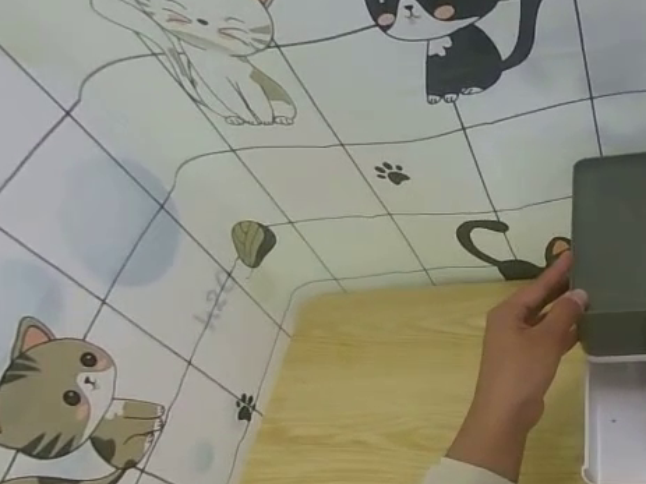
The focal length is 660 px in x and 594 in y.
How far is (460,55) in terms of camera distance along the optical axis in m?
0.557

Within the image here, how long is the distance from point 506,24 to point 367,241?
335mm

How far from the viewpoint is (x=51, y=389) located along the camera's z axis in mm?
568

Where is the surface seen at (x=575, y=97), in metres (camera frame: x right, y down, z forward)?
(0.217, -0.145, 0.565)

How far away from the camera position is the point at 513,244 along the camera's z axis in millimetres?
723

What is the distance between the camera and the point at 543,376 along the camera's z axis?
1.450 ft

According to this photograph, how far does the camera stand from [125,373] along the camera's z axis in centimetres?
62.8

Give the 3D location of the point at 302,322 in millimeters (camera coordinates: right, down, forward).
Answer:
(-26, 112, 863)

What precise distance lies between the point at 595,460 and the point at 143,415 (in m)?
0.397

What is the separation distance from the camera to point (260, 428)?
778 mm

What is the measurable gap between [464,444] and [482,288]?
1.327 feet

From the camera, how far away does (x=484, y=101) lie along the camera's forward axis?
58.1 centimetres

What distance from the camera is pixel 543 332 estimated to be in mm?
452

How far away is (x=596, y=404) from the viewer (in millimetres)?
542

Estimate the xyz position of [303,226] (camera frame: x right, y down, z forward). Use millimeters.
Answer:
(-20, -19, 787)
